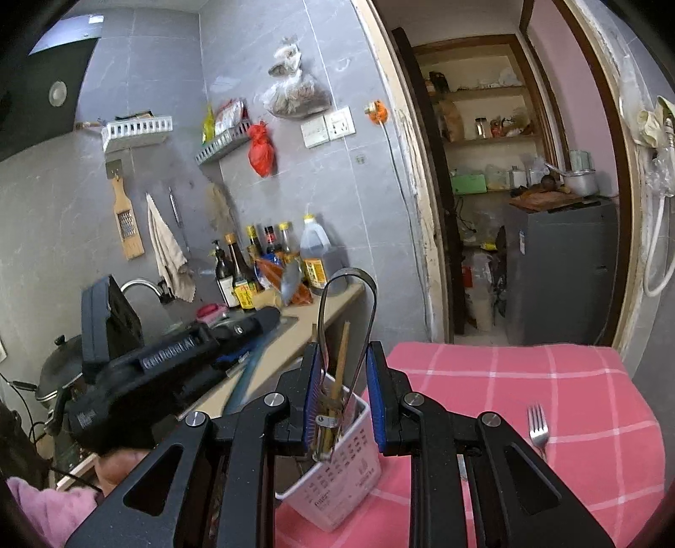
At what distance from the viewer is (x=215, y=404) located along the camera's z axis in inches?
16.52

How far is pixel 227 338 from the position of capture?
0.16 metres

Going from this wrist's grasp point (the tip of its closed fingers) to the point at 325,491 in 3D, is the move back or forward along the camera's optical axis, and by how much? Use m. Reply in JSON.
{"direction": "forward", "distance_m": 0.041}

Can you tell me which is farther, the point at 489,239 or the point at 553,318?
the point at 489,239

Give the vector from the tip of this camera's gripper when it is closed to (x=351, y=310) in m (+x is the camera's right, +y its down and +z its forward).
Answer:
(0.043, 0.054, 0.762)

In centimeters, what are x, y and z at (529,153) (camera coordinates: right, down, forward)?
(138.9, -95.6, 133.1)

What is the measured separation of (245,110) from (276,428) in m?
1.04

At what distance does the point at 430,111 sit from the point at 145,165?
1465 millimetres

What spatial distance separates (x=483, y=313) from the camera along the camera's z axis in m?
1.52

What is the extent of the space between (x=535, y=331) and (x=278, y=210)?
48.72 inches

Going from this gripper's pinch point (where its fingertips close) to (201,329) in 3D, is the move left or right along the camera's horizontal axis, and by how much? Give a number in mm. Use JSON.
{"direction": "left", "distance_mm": 80}

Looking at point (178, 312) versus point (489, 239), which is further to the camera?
point (489, 239)

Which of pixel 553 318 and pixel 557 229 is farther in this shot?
pixel 553 318

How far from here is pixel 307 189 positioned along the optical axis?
793 mm

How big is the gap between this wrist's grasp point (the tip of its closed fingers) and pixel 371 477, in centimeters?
21.0

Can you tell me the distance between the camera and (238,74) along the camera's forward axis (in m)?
0.71

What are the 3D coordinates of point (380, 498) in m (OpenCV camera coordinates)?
(0.048, 0.246, 0.219)

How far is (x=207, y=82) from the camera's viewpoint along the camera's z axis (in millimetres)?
785

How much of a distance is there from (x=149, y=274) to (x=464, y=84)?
2210mm

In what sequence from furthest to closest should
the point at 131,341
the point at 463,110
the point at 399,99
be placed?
the point at 463,110
the point at 399,99
the point at 131,341

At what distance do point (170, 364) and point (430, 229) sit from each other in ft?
2.27

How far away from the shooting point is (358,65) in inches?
21.31

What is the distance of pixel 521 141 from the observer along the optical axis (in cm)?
132.7

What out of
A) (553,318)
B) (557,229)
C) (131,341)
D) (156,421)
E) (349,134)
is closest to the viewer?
(156,421)

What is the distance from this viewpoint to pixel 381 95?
0.56 metres

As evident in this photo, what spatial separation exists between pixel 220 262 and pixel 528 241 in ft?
3.88

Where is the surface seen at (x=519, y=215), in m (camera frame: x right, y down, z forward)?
(0.787, -0.302, 0.900)
